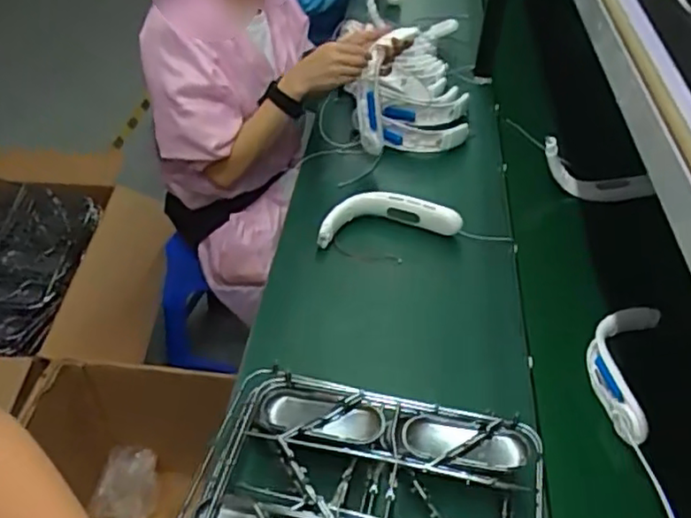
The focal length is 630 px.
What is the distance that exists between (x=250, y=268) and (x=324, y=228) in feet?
0.858

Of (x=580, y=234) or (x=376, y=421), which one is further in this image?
(x=580, y=234)

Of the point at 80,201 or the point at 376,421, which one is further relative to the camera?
the point at 80,201

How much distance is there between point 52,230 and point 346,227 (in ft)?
2.853

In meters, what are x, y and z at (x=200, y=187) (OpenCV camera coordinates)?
(-0.269, -0.133, 1.196)

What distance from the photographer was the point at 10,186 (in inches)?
64.49

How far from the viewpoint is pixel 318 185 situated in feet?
3.671

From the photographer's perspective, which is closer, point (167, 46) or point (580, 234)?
point (167, 46)

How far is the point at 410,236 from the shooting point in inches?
41.80

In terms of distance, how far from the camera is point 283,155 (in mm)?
1144

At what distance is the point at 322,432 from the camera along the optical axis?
71.2 centimetres

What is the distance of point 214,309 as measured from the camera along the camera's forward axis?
189.1 cm

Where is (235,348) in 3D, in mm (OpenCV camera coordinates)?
(-336, 276, 1965)

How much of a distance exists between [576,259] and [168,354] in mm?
1012

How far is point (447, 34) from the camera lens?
1.639 m

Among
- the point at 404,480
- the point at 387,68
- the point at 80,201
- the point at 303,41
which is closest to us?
the point at 404,480

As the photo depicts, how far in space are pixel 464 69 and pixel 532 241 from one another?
0.504 meters

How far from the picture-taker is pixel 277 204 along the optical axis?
129.5cm

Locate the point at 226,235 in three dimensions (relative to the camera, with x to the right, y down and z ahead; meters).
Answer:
(-0.226, -0.045, 1.225)

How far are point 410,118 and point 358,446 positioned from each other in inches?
32.94

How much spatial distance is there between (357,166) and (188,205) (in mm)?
341

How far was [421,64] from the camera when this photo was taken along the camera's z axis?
1.430 metres

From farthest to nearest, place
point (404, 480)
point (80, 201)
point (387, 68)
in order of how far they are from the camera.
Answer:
1. point (80, 201)
2. point (387, 68)
3. point (404, 480)
